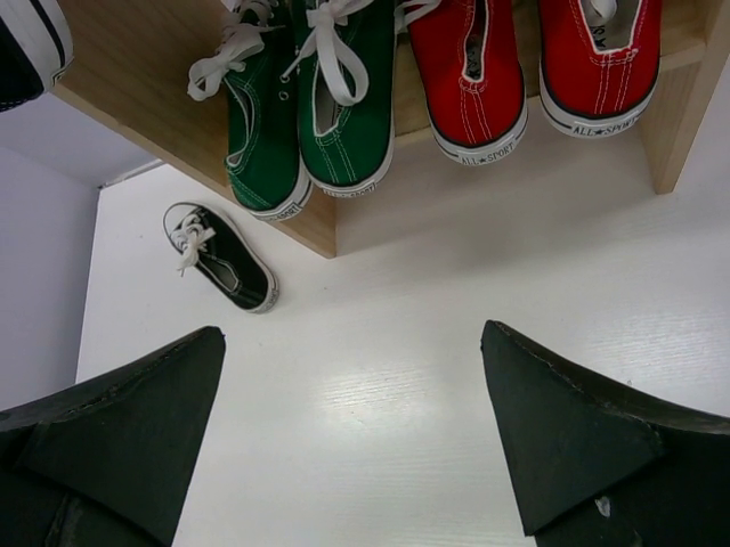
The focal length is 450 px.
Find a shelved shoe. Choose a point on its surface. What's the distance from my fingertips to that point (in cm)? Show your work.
Where the fingertips would meet: at (351, 335), depth ~ 14.9 cm
Shelved shoe: at (464, 48), depth ~ 27.7 cm
Ahead = object depth - fingertip depth = 27.7 - 14.9 = 12.8 cm
Right of the fingertips ~ 6.6 cm
Down from the fingertips ~ -16.1 cm
Total distance = sqrt(ahead**2 + right**2 + down**2) = sqrt(12.8**2 + 6.6**2 + (-16.1)**2) = 21.6 cm
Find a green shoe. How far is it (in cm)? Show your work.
Pixel: (346, 108)
Edges: (299, 98), (391, 98)
Span in the image = 391 - 299 = 92 px
Physical span ~ 6.3 cm
Depth = focal length * physical span / span in the image = 450 * 6.3 / 92 = 30.8 cm
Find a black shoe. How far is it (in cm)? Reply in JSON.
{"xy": [37, 46], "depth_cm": 20.2}
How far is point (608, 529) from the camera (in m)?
0.074
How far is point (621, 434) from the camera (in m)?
0.068
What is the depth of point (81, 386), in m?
0.092
